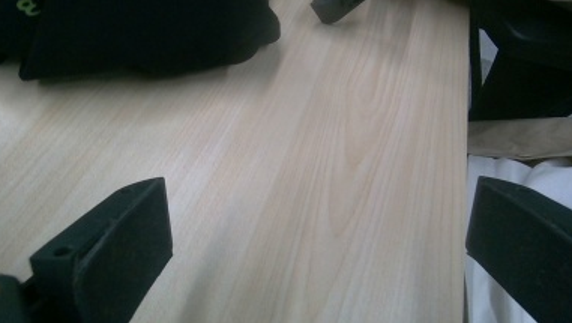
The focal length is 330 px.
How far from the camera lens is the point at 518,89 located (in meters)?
0.360

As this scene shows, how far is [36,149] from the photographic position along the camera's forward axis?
0.488 ft

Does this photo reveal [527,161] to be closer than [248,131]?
No

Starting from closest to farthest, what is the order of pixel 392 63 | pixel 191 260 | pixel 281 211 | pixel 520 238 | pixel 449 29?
pixel 520 238
pixel 191 260
pixel 281 211
pixel 392 63
pixel 449 29

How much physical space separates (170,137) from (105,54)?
48mm

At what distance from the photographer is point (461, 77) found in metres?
0.252

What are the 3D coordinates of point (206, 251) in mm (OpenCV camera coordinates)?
(-35, 40, 143)

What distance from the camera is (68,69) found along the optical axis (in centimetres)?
15.4

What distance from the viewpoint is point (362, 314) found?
145mm

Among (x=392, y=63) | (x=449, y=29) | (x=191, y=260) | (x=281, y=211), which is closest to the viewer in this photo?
(x=191, y=260)

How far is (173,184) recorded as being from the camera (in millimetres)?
156

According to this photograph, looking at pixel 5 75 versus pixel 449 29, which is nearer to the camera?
pixel 5 75

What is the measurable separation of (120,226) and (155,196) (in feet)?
0.050

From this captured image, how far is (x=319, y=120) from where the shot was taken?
7.72 inches

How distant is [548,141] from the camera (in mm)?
303

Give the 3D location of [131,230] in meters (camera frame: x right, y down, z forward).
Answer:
(-0.035, 0.016, 0.073)

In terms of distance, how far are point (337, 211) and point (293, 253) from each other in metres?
0.033

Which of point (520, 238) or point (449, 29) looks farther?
point (449, 29)

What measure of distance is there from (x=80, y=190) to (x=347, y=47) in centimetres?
19.1

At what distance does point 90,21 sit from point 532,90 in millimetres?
416

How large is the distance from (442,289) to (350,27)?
19.1 centimetres

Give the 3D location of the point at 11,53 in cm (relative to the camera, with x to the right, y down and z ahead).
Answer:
(-12.3, -4.8, 14.6)

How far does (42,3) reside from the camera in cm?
13.9
